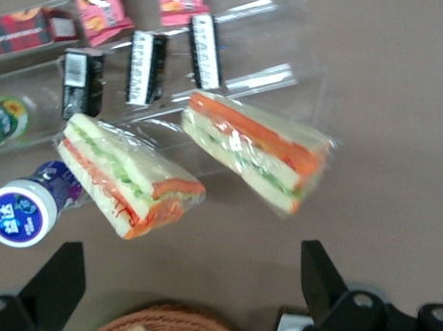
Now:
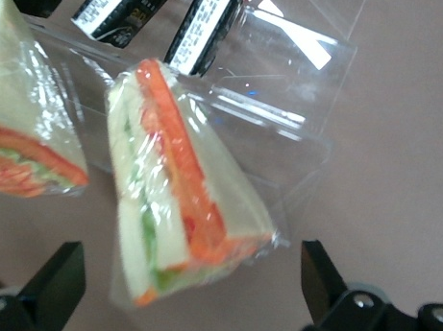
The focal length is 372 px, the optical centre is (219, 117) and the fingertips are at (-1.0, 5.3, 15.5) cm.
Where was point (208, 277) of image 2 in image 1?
[313, 183]
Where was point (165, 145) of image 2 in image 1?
[244, 133]
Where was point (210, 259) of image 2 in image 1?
[310, 171]
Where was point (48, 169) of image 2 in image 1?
[184, 192]
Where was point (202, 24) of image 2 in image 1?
[204, 51]
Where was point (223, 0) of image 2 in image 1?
[207, 30]
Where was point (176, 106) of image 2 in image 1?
[230, 108]
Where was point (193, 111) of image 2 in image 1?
[239, 105]
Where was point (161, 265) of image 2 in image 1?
[290, 187]
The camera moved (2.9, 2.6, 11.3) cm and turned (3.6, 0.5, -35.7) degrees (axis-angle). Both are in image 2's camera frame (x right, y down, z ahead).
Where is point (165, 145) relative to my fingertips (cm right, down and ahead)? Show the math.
Match in image 1: (244, 133)
Lens distortion: small
Without the rotation = (244, 133) rotated by (-3.6, -0.5, 35.7) degrees = (220, 166)
Disparity in x = 220 - 165 = 55 px
Pixels from centre = 220 - 219 = 1 px
Depth = (focal length * move right - pixels from centre * move ahead) / disparity = (372 * 2.9 - 1 * 11.3) / 55 = (1078.8 - 11.3) / 55 = 1067.5 / 55 = 19.4 cm
Right of the camera = (x - centre x) * depth / focal length = (165 - 219) * 19.4 / 372 = -2.8 cm
Down from the camera = (y - centre y) * depth / focal length = (145 - 117) * 19.4 / 372 = 1.5 cm
From the fingertips = (right, down, depth) - fingertips = (-2.8, 1.5, 19.4) - (-1.0, 5.3, 15.5) = (-1.8, -3.8, 3.9) cm
If I closed now, would that point be between the fingertips? no
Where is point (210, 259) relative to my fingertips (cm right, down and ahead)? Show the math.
Match in image 1: (310, 171)
Lens distortion: small
Without the rotation = (310, 171) rotated by (-3.6, -0.5, 35.7) degrees = (252, 236)
Disparity in x = 252 - 210 = 42 px
Pixels from centre = 252 - 219 = 33 px
Depth = (focal length * move right - pixels from centre * move ahead) / disparity = (372 * 2.9 - 33 * 11.3) / 42 = (1078.8 - 372.9) / 42 = 705.9 / 42 = 16.8 cm
Right of the camera = (x - centre x) * depth / focal length = (210 - 219) * 16.8 / 372 = -0.4 cm
Down from the camera = (y - centre y) * depth / focal length = (259 - 117) * 16.8 / 372 = 6.4 cm
From the fingertips = (right, down, depth) - fingertips = (-0.4, 6.4, 16.8) - (-1.0, 5.3, 15.5) = (0.6, 1.1, 1.3) cm
If I closed now, would that point be between the fingertips? maybe
